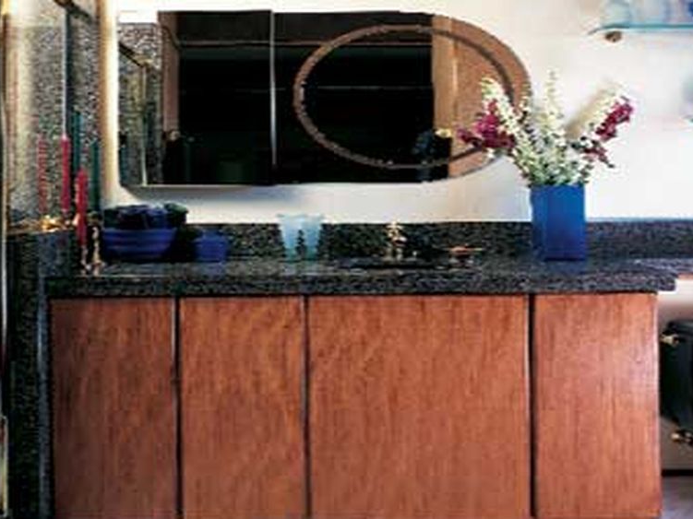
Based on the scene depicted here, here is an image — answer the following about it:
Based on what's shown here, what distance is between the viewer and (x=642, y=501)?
297cm

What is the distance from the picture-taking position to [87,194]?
11.6 feet

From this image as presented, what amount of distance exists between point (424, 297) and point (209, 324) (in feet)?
1.96

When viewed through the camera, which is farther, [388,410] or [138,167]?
[138,167]

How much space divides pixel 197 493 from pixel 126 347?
451 millimetres

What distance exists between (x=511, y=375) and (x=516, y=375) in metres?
0.01

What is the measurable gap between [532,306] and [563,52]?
1.18m

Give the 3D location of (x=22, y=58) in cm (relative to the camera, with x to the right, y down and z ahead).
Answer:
(-93, -58, 310)

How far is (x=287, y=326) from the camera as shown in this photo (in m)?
2.96

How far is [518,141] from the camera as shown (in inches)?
138

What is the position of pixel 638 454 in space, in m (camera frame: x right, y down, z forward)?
(0.80, 0.53, 2.96)

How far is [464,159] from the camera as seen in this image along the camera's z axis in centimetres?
373

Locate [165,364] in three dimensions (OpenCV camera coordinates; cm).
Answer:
(-50, 29, 297)

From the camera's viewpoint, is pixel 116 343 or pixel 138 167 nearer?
pixel 116 343

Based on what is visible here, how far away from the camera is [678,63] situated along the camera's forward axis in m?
3.74

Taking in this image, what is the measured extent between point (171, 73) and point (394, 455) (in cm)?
159

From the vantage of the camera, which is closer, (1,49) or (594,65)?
(1,49)

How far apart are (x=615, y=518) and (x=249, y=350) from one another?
1.11m

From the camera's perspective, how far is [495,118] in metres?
3.53

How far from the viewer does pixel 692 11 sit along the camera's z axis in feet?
12.1

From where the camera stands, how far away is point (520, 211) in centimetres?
375
